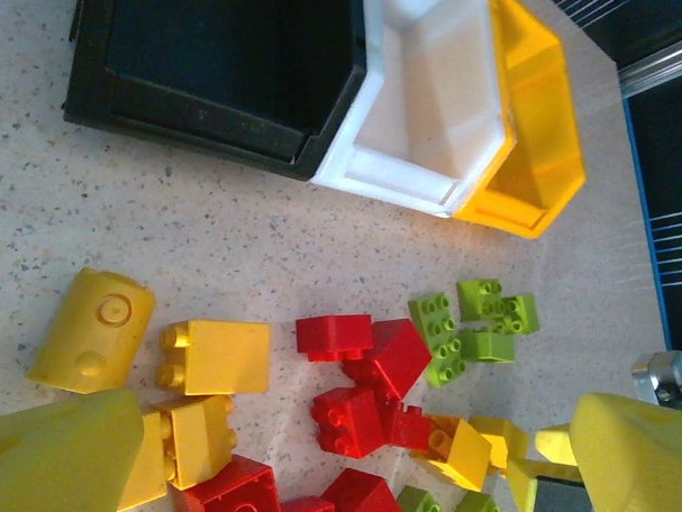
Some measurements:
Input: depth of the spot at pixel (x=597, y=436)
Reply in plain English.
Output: I'd estimate 83 mm.
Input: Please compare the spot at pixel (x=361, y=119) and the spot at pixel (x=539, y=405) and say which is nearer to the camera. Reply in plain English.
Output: the spot at pixel (x=361, y=119)
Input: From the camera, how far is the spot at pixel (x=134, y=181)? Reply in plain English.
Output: 215 mm.
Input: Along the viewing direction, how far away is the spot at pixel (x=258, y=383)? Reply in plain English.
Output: Roughly 202 mm.
